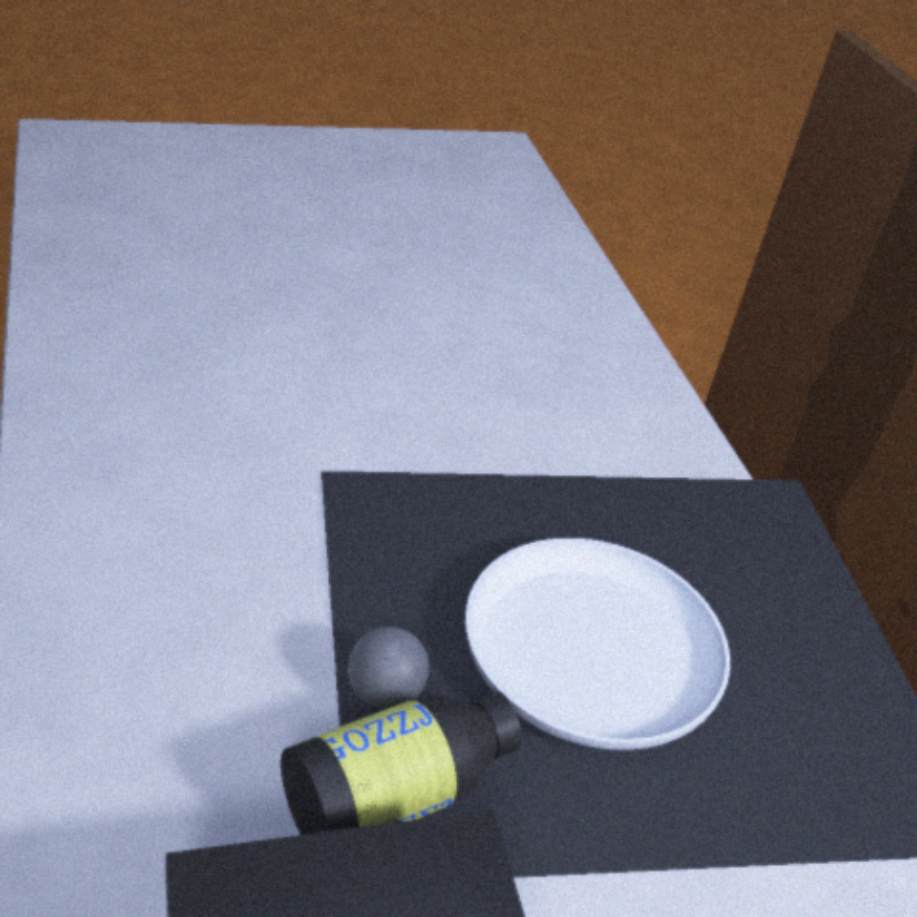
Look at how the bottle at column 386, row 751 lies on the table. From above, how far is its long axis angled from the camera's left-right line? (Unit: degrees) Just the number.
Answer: 31
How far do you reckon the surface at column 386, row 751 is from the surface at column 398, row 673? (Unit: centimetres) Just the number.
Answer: 6.3
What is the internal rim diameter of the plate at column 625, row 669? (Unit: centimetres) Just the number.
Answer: 14.6
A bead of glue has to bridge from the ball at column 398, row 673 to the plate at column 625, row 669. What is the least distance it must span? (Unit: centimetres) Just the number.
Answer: 2.8
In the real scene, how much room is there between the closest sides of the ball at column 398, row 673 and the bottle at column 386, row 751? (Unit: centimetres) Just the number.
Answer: 1.1
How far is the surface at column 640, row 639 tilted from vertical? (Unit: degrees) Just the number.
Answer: 90
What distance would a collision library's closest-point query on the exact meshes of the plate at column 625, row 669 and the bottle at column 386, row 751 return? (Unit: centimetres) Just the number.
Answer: 1.3
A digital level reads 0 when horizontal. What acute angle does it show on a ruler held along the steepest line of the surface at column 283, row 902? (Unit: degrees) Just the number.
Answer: 0
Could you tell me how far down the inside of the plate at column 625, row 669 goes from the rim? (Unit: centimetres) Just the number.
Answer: 1.6
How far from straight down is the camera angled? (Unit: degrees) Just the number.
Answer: 51
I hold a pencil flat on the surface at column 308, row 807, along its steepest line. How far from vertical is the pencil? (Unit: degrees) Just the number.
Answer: 0
